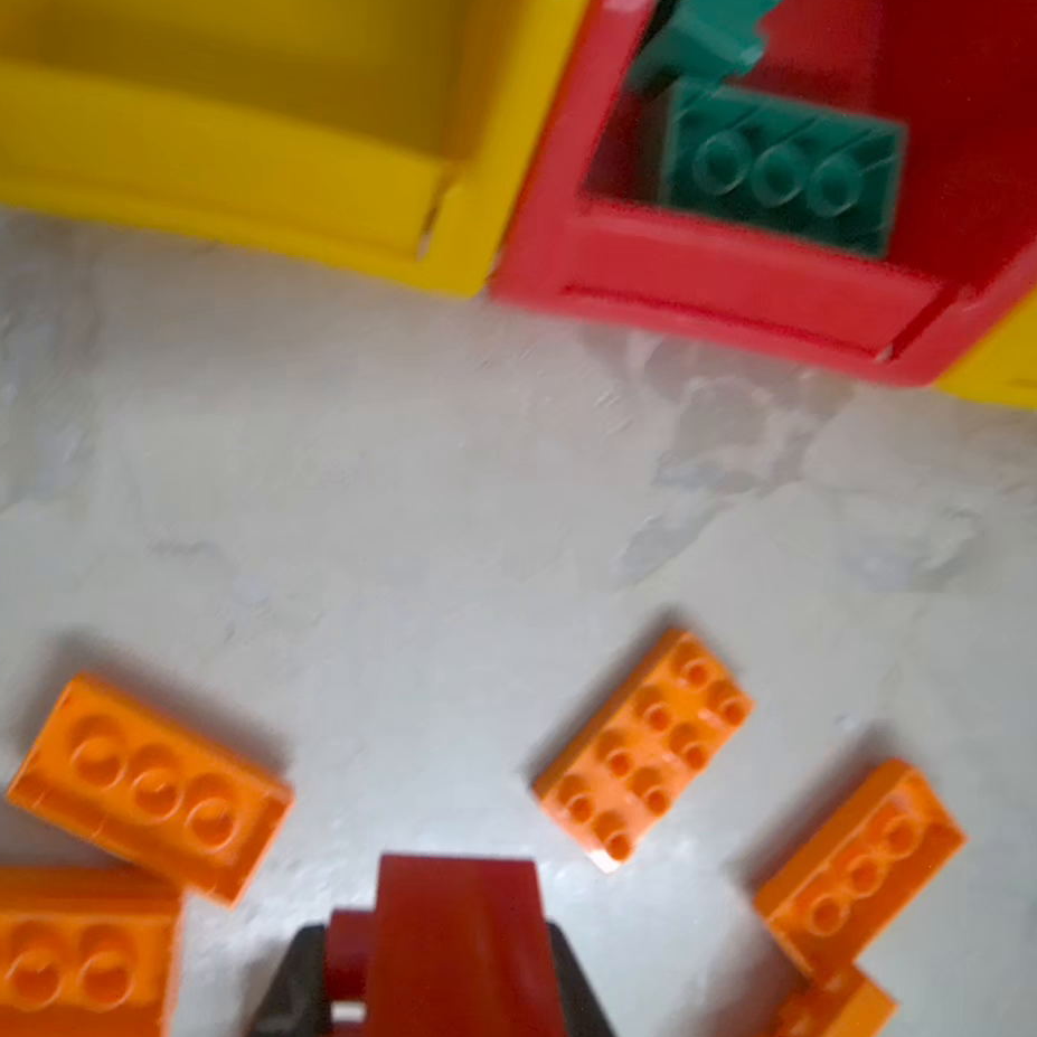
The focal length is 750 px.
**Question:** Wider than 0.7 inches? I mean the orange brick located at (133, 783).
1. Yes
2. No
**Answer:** 1

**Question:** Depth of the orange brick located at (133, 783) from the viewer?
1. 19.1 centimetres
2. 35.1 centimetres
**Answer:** 1

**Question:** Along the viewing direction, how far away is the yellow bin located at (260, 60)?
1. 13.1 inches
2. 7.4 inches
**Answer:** 2

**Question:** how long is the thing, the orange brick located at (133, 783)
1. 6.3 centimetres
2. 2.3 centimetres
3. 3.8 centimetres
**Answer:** 1

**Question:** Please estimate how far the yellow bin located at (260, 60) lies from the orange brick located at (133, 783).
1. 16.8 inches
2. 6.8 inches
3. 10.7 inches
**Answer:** 2

